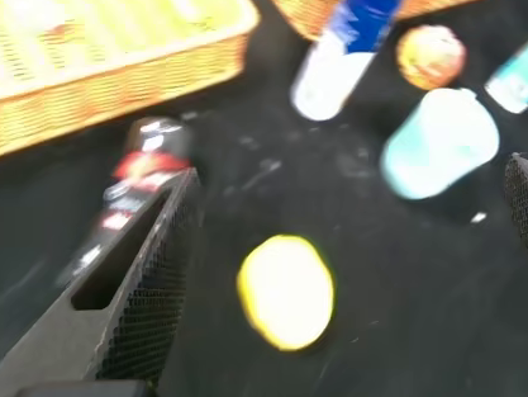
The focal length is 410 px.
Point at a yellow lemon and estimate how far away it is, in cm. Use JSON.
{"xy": [284, 275], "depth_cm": 28.8}
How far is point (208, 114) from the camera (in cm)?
38.5
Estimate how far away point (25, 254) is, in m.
0.280
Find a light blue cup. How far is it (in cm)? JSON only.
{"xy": [464, 142], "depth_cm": 39.5}
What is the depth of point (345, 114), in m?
0.449
